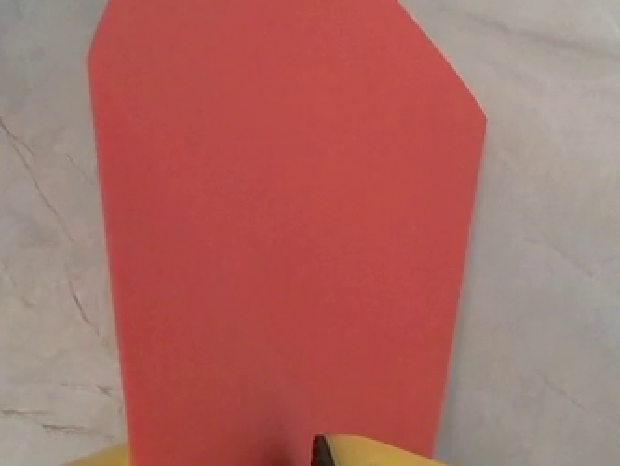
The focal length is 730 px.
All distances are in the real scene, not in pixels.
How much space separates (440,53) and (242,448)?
0.128m

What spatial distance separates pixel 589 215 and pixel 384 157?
0.163 feet

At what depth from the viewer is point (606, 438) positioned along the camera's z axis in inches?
5.61

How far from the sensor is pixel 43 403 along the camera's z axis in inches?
5.38

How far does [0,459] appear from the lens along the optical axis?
0.428 ft

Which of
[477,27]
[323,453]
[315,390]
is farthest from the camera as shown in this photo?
[477,27]

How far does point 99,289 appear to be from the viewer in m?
0.151

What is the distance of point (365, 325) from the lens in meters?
0.139

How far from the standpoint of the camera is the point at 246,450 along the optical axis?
92mm

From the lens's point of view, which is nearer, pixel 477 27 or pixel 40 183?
pixel 40 183

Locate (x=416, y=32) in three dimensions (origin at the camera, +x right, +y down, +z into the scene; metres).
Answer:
(0.026, -0.051, 0.186)

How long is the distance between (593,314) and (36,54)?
5.80 inches

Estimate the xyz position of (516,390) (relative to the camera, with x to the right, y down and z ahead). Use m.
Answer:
(0.039, 0.030, 0.146)

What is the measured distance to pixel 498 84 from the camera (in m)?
0.190

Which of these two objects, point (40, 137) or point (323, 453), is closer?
point (323, 453)

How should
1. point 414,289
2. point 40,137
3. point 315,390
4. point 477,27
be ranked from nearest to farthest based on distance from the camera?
point 315,390
point 414,289
point 40,137
point 477,27

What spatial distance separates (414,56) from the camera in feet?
0.589

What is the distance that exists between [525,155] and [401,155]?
3.5 cm

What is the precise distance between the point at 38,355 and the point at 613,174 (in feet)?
0.441

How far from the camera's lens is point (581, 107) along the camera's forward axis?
188 millimetres

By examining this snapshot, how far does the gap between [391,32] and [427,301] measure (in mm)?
67

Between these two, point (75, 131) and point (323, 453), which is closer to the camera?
point (323, 453)

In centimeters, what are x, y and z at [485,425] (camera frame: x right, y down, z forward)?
(3.2, 3.6, 14.2)
